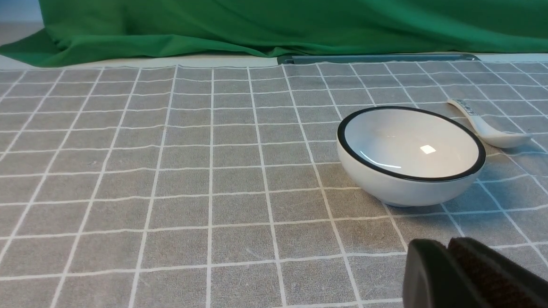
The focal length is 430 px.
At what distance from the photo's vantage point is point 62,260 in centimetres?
29.0

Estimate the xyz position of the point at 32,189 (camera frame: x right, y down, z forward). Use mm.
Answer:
(-197, 29, 351)

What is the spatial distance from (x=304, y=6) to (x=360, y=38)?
9.5 cm

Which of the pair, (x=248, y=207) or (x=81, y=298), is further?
(x=248, y=207)

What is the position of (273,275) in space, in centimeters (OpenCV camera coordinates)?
(0.0, 8.2, 28.6)

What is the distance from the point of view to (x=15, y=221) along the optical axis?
0.319 metres

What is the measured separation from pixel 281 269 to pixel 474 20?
0.519m

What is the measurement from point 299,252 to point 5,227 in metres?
0.215

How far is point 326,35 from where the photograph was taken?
0.616 m

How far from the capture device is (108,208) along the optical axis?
1.097ft

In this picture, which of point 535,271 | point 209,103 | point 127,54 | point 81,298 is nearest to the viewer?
point 81,298

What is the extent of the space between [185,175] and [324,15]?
0.345 m

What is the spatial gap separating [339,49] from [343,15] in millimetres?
47

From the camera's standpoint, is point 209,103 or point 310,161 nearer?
point 310,161

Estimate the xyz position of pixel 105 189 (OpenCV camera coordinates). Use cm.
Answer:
(-13.9, 3.0, 35.3)

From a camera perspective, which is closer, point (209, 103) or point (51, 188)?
point (51, 188)

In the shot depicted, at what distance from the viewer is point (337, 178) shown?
1.237 feet

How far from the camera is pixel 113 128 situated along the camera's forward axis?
0.433 m

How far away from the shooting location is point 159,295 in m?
0.270

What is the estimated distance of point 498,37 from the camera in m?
0.638

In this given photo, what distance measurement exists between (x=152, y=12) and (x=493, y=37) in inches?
19.42

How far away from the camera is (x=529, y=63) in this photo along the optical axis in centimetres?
62.2

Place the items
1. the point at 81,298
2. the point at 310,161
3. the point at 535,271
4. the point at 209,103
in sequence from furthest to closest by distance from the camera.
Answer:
the point at 209,103 → the point at 310,161 → the point at 535,271 → the point at 81,298
